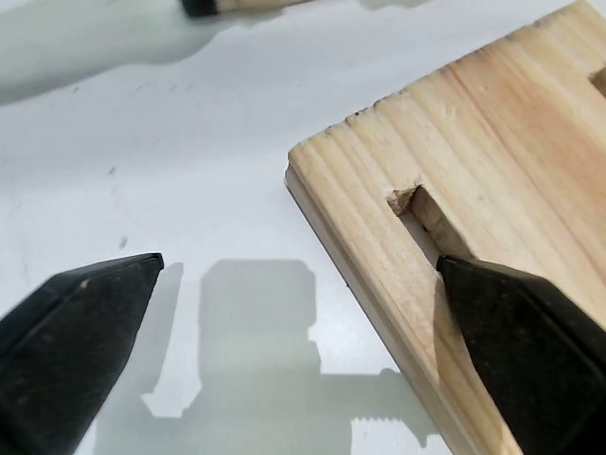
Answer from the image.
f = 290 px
Input: Tell me the distance from the camera to point [436, 108]. (Unit: inches)
Output: Roughly 4.4 inches
Input: Between point [242, 133] and point [236, 435], which is nearer the lens?
Output: Point [236, 435]
Input: I need the actual distance from point [89, 331] to point [436, 108], not the on-screen one. (Unit: inches)
Output: Roughly 5.2 inches
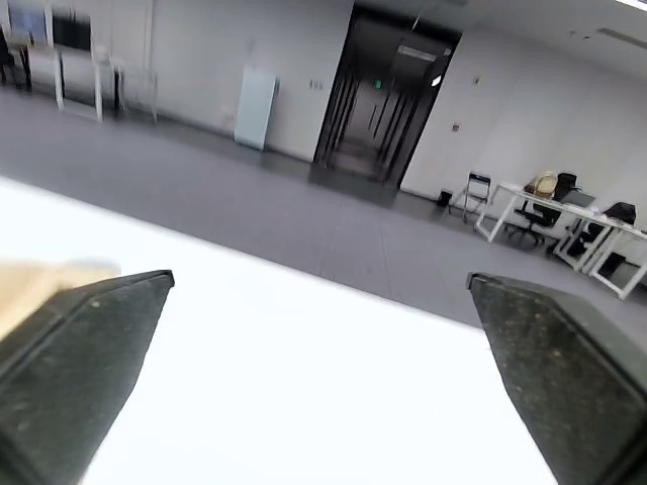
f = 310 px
Input: Tell me the distance from the camera to point [129, 261]. (Unit: inches)
Output: Roughly 16.0 inches
Input: Between point [210, 406] and point [43, 275], which is nearer the lens?
Output: Point [210, 406]
Input: I need the actual distance from point [34, 372] to point [216, 419], not the on-screen one. (Unit: inches)
Output: Roughly 9.0 inches
